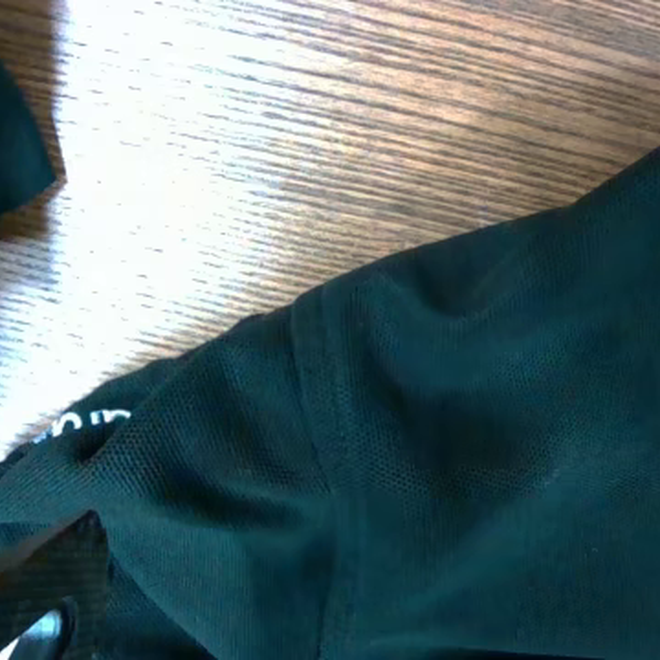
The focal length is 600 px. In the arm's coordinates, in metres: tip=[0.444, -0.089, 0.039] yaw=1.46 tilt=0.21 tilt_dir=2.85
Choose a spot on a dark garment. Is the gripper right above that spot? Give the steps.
Dark garment: at (406, 479)
Where the gripper would land: (391, 466)
Offset right in the picture ~ 0.002 m
Offset up in the picture ~ -0.004 m
Picture right, in the arm's axes = (cos(yaw), sin(yaw)) = (cos(1.46), sin(1.46)) = (0.111, 0.994)
Picture up, in the arm's axes = (-sin(yaw), cos(yaw)) = (-0.994, 0.111)
Move = offset right * picture right + offset up * picture up = 0.002 * (0.111, 0.994) + (-0.004) * (-0.994, 0.111) = (0.004, 0.002) m
Goal = tip + move = (0.444, -0.089) + (0.004, 0.002) = (0.448, -0.087) m
Length of the move = sqrt(0.004**2 + 0.002**2) = 0.004 m
Lined up (within 0.02 m)? 0.004 < 0.02, so yes
